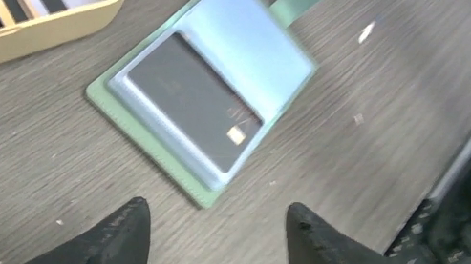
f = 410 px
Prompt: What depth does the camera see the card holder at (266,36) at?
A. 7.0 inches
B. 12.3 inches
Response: B

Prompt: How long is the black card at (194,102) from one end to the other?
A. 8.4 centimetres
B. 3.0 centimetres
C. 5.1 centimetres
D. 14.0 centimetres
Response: A

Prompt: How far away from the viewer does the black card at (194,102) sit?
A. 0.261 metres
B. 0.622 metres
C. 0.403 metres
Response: A

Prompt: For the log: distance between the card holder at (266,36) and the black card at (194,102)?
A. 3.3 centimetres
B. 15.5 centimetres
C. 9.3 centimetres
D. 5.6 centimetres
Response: C

